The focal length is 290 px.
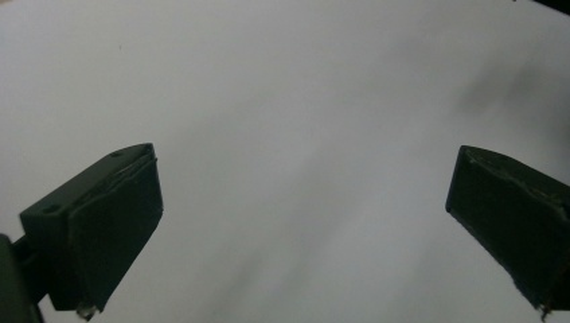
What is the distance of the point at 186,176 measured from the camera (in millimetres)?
194

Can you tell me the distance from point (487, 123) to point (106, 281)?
0.264 m

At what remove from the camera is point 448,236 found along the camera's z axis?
0.592 ft

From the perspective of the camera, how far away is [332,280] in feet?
0.540

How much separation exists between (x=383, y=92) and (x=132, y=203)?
0.214 metres

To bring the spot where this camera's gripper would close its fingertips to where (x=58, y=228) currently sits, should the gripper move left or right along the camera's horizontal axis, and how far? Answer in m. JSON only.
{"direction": "left", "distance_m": 0.049}

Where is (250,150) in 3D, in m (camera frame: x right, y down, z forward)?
(-0.024, -0.008, 0.206)

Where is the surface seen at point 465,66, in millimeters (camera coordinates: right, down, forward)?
(163, -86, 261)

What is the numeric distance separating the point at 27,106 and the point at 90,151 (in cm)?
7.1

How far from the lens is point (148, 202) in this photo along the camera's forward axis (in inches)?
3.33

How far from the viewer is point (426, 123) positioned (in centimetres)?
22.5

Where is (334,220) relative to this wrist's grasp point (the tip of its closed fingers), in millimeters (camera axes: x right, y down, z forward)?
(26, 41, 75)

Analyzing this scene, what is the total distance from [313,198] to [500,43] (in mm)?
252

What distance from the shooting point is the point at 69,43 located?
0.837ft

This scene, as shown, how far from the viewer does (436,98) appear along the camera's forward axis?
0.239 m

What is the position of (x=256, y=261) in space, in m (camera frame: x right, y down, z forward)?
(-0.017, 0.058, 0.168)

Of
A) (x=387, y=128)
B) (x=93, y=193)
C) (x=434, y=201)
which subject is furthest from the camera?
(x=387, y=128)

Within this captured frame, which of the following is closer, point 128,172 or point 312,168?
point 128,172

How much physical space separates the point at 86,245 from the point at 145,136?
16.1cm

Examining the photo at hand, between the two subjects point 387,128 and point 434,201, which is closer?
point 434,201

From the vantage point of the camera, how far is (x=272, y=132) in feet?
0.703

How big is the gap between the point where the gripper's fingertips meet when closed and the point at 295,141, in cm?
10.3

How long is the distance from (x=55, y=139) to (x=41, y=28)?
133 millimetres

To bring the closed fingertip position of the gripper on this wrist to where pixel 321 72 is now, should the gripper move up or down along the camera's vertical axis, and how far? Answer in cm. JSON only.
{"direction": "up", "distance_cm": 7.1}

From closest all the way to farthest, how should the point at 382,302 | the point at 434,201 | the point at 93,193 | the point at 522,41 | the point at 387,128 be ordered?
the point at 93,193 → the point at 382,302 → the point at 434,201 → the point at 387,128 → the point at 522,41

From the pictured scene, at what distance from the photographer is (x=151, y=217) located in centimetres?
8.5

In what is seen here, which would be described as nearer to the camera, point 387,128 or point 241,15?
point 387,128
